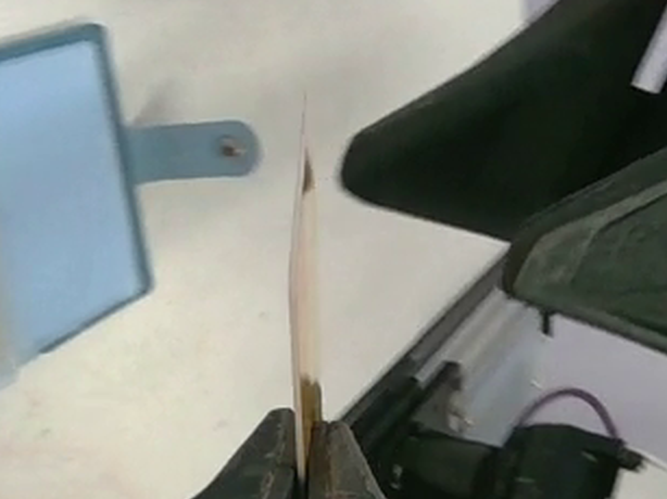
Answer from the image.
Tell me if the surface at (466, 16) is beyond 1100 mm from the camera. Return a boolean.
false
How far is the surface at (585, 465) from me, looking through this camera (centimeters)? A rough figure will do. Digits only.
54
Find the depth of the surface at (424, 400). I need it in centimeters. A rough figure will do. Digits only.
62
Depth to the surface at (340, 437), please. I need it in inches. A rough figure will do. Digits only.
5
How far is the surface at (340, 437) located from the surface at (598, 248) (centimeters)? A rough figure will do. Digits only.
7
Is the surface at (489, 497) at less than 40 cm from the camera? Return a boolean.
false
